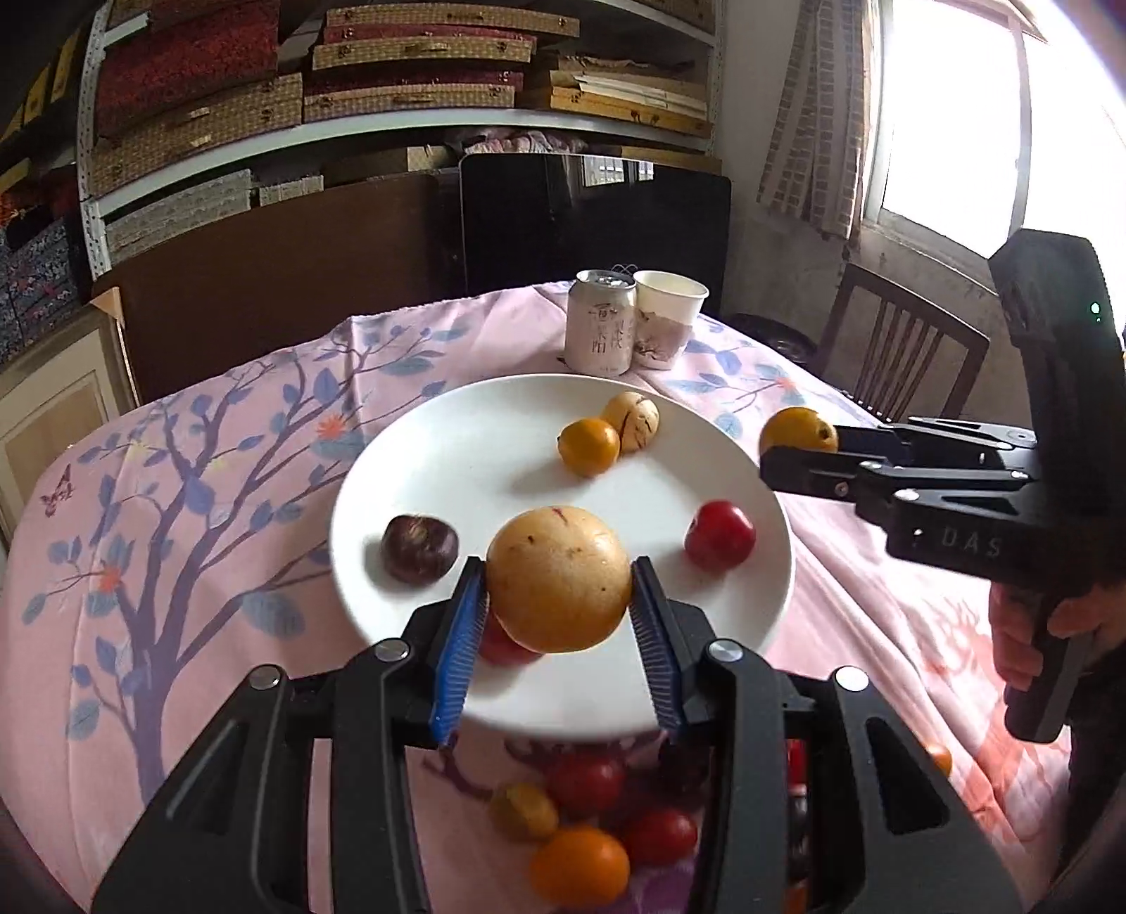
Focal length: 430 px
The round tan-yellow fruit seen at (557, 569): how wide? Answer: 1.5 in
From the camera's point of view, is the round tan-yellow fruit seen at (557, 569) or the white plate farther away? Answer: the white plate
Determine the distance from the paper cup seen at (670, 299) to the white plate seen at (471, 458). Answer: 8.9 in
